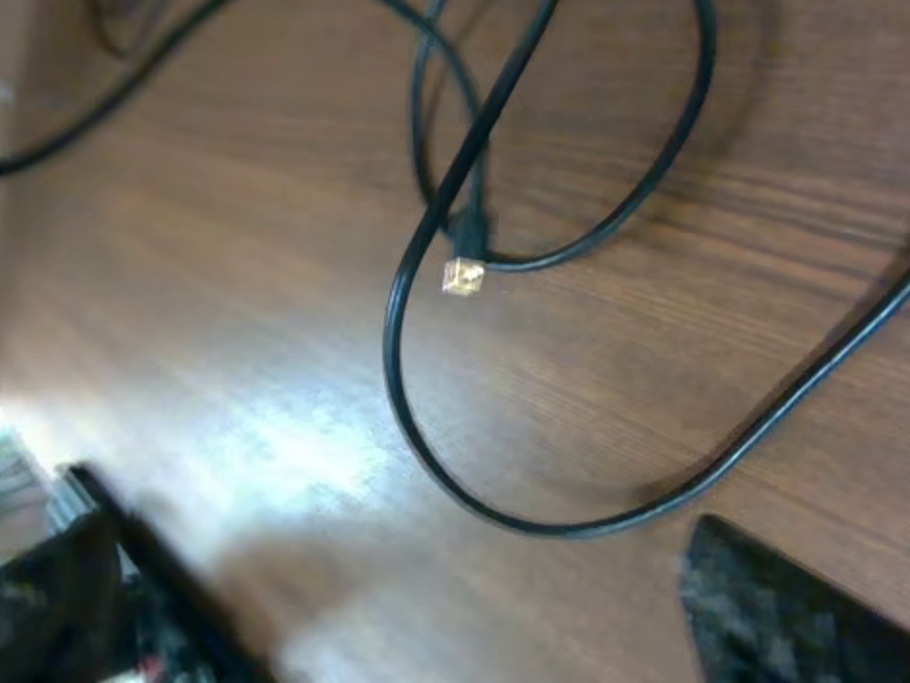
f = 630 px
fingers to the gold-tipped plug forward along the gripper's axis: 9 in
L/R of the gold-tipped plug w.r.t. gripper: right
